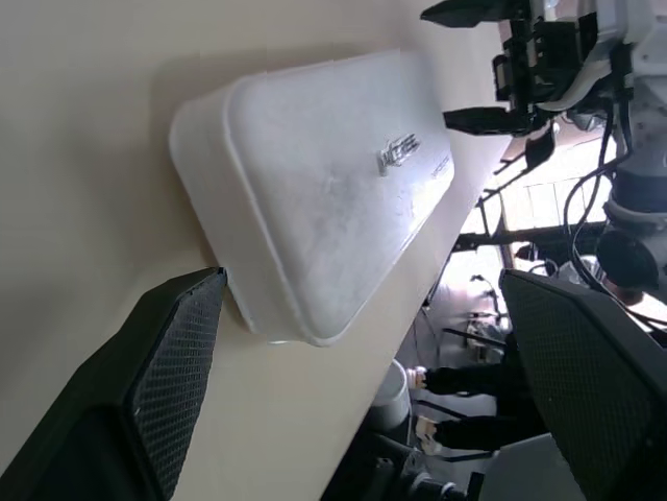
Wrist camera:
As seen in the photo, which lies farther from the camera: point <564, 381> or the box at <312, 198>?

the box at <312, 198>

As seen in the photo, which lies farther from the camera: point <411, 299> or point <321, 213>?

point <411, 299>

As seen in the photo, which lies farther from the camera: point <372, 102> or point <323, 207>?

point <372, 102>

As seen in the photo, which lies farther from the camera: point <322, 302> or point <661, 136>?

point <661, 136>

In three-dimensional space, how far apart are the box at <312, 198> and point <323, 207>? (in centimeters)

0.6 cm

